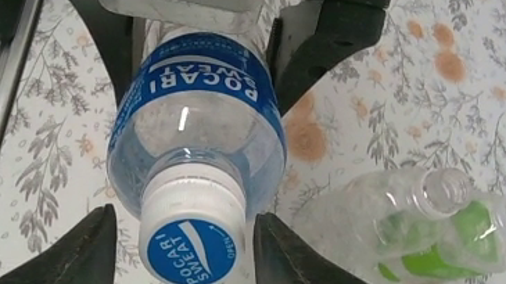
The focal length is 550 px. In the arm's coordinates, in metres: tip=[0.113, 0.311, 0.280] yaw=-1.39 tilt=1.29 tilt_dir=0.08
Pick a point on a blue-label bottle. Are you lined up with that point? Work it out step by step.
Blue-label bottle: at (196, 122)
Spot straight below the gripper: (184, 224)
Gap right in the picture ≈ 0.004 m
Gap up in the picture ≈ 0.035 m
Picture right, in the arm's axes = (cos(yaw), sin(yaw)) = (cos(-1.39), sin(-1.39)) = (0.180, -0.984)
Picture up, in the arm's axes = (-sin(yaw), cos(yaw)) = (0.984, 0.180)
Move = gap right × picture right + gap up × picture up = 0.004 × (0.180, -0.984) + 0.035 × (0.984, 0.180) = (0.035, 0.002) m
New position = tip + move = (0.113, 0.311) + (0.035, 0.002) = (0.148, 0.313) m
Distance to move = √(0.035² + 0.002²) = 0.035 m
Lined up (within 0.02 m)? 0.035 ≥ 0.02, so no
